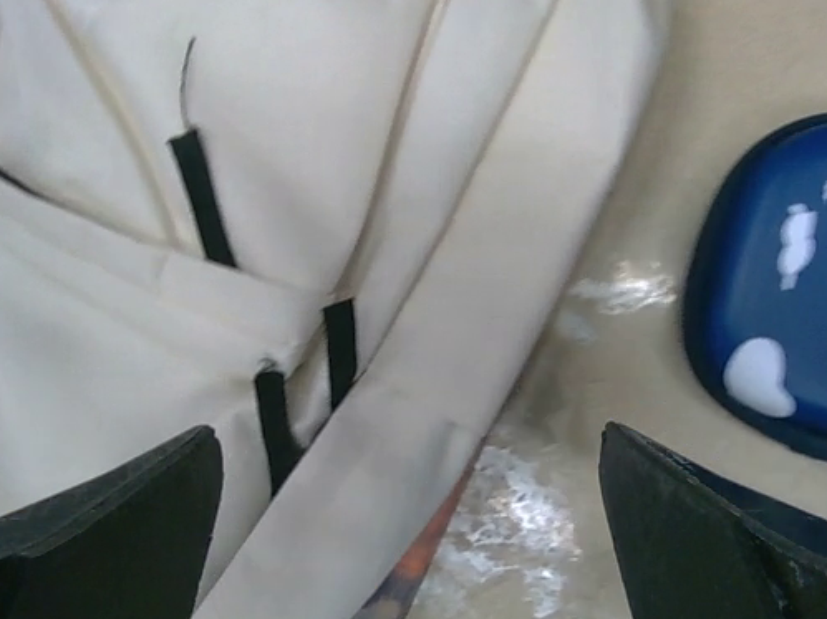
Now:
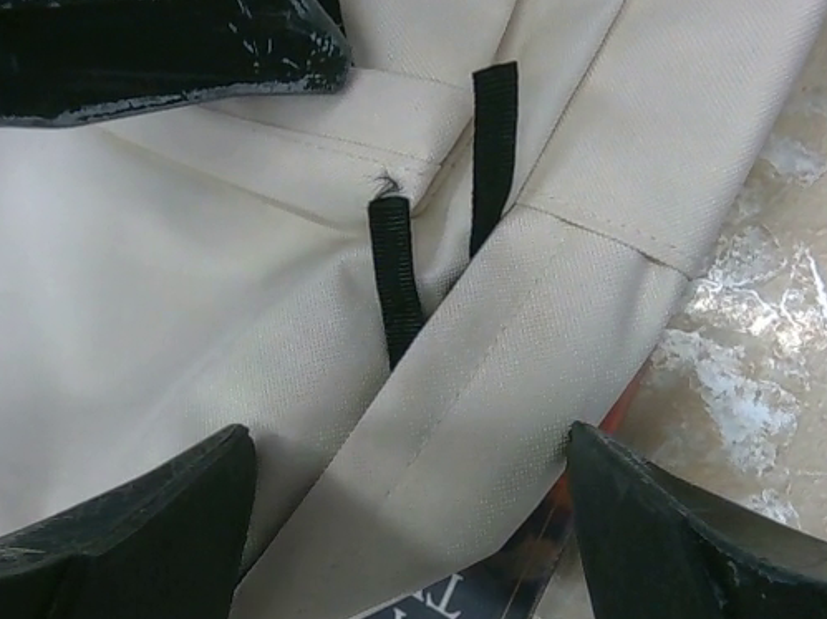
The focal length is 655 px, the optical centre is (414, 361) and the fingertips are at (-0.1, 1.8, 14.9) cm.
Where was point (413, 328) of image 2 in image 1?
[290, 463]
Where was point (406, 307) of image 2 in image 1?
[285, 449]
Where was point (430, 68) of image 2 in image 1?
[295, 277]
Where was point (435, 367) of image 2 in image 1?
[309, 490]
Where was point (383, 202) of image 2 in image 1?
[265, 376]
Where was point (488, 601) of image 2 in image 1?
out of view
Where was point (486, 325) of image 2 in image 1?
[343, 464]
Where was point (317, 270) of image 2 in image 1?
[218, 416]
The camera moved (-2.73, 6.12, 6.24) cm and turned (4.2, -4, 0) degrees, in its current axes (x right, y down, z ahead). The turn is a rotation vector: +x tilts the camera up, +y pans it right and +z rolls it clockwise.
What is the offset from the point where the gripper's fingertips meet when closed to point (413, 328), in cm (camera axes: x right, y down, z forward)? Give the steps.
Match in image 1: (290, 463)
Lens distortion: small
Without the rotation = (290, 463) rotated by (-4.2, 4, 0) degrees = (335, 511)
Disparity in y = 511 - 328 = 183 px
Pixels from centre = 511 - 361 = 150 px
Depth = (focal length * move down - pixels from centre * move ahead) / disparity = (655 * 6.12 - 150 * 6.24) / 183 = (4008.6 - 936) / 183 = 3072.6 / 183 = 16.8 cm
Right of the camera = (x - centre x) * depth / focal length = (413 - 414) * 16.8 / 655 = 0.0 cm
Down from the camera = (y - centre y) * depth / focal length = (328 - 361) * 16.8 / 655 = -0.8 cm
Offset = (right, down, depth) - fingertips = (0.0, -0.8, 16.8) - (-0.1, 1.8, 14.9) = (0.1, -2.6, 1.9) cm
If I closed now, would that point be between the fingertips? no
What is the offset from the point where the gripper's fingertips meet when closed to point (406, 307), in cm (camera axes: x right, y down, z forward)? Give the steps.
Match in image 1: (285, 449)
Lens distortion: small
Without the rotation = (285, 449) rotated by (-4.2, 4, 0) degrees = (331, 497)
Disparity in y = 497 - 307 = 190 px
Pixels from centre = 497 - 361 = 136 px
Depth = (focal length * move down - pixels from centre * move ahead) / disparity = (655 * 6.12 - 136 * 6.24) / 190 = (4008.6 - 848.64) / 190 = 3159.96 / 190 = 16.6 cm
Right of the camera = (x - centre x) * depth / focal length = (406 - 414) * 16.6 / 655 = -0.2 cm
Down from the camera = (y - centre y) * depth / focal length = (307 - 361) * 16.6 / 655 = -1.4 cm
Offset = (right, down, depth) - fingertips = (-0.2, -1.4, 16.6) - (-0.1, 1.8, 14.9) = (-0.1, -3.2, 1.7) cm
If I closed now, would that point be between the fingertips? no
